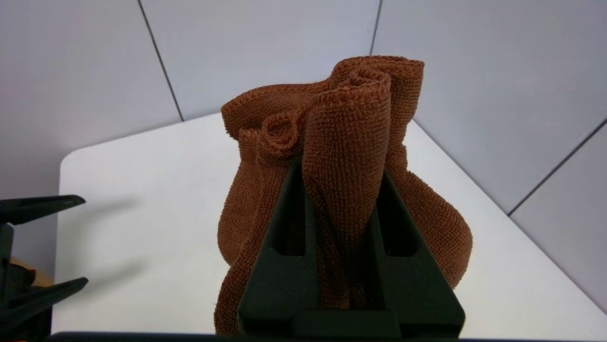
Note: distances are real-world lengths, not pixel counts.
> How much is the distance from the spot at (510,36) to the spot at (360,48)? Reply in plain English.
It's about 31.3 cm.
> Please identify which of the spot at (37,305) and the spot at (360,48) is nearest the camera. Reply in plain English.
That's the spot at (37,305).
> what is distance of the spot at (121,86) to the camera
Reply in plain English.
It's 49.0 cm away.
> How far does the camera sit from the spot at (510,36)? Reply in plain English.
I'd estimate 38.6 cm.
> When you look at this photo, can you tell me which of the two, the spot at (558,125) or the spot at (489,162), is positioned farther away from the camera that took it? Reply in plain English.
My answer is the spot at (489,162).
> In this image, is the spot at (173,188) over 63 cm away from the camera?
No
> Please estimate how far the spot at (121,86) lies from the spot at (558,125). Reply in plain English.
61.7 cm or so.
